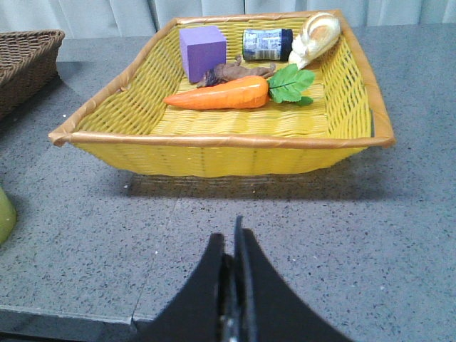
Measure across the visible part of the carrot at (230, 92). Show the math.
Real size ≈ 13.0 cm
Opposite edges: (172, 95), (267, 91)
Apparent size = √((267 - 172)² + (95 - 91)²) = 95 px
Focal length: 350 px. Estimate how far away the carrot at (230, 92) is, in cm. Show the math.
Distance = focal length × real size / apparent size = 350 × 13.0 / 95 = 47.9 cm
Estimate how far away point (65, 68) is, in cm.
66.7
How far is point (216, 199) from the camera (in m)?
0.344
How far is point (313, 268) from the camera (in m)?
0.274
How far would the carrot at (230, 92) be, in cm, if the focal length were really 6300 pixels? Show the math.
Distance = focal length × real size / apparent size = 6300 × 13.0 / 95 = 862.1 cm
